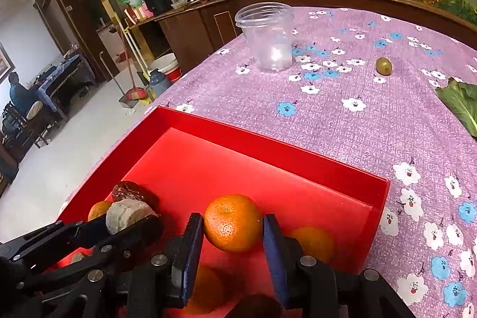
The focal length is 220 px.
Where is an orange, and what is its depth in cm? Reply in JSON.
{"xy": [232, 222], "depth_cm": 10.6}
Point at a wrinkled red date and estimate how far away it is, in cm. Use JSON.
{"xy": [132, 191], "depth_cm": 17.3}
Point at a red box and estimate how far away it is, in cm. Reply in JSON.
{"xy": [269, 145], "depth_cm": 15.6}
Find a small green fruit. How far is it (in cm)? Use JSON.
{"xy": [384, 65], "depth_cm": 20.2}
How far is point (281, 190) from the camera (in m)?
0.16
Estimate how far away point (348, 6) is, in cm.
74.7
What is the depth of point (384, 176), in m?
0.14
